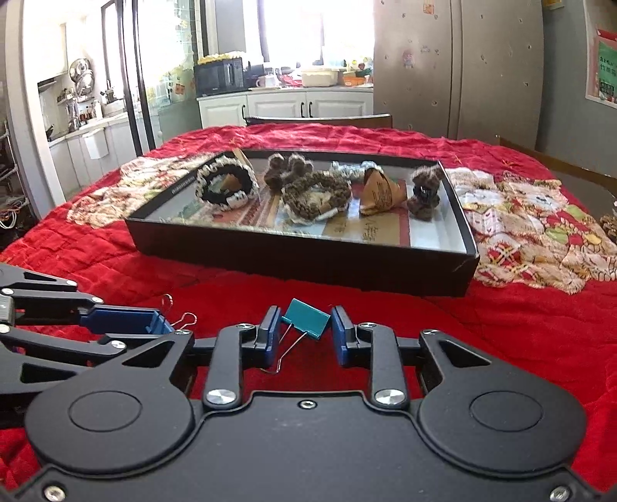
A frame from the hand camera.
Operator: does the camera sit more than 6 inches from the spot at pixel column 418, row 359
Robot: No
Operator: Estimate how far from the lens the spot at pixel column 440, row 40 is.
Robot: Roughly 40.0 inches
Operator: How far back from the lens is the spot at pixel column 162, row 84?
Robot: Roughly 69.7 inches
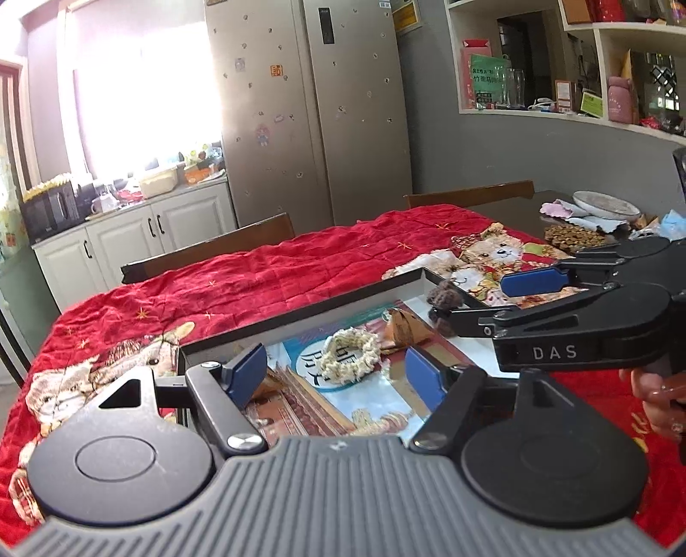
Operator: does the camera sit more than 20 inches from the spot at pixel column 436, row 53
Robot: Yes
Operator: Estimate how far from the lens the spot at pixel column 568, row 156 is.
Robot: Roughly 31.8 inches
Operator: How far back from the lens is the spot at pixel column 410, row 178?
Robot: Roughly 63.7 inches
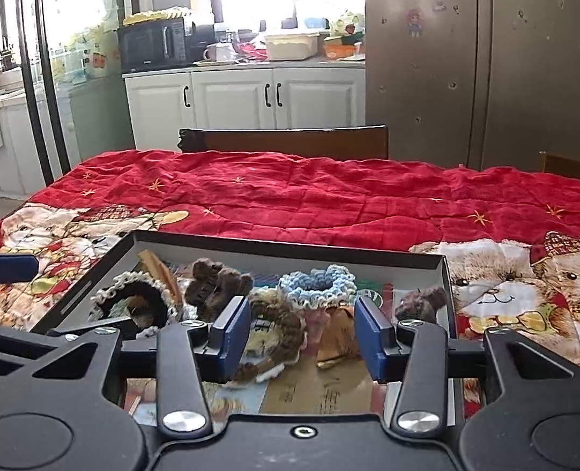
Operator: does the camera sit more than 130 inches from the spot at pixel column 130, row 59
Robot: No
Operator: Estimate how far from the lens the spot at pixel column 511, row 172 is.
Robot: Roughly 22.3 inches
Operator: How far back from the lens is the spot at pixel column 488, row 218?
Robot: Roughly 18.1 inches
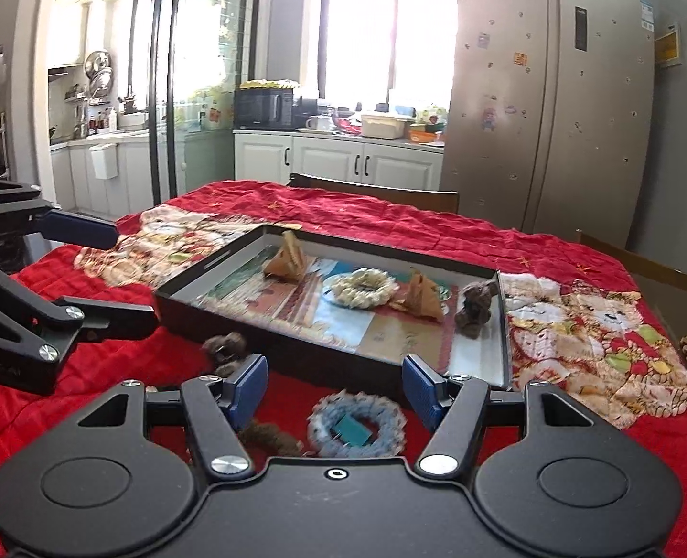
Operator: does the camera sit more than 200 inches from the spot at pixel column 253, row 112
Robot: No
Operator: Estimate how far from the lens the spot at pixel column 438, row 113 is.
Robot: Roughly 72.7 inches
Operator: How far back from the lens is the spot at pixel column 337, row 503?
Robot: Roughly 1.9 inches
